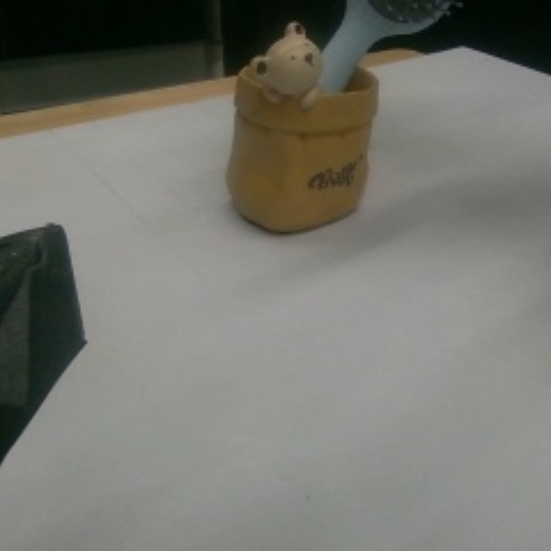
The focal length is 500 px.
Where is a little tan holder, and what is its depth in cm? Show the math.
Pixel: (299, 154)
Edge pixels: (235, 142), (365, 154)
Span in pixels = √((365 - 235)² + (154 - 142)²) = 131 px
Actual span ≈ 7.2 cm
Depth = focal length · actual span / span in pixels = 500 · 7.2 / 131 = 27.5 cm
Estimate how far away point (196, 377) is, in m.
0.200
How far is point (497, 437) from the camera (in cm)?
18.8
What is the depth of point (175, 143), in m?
0.374
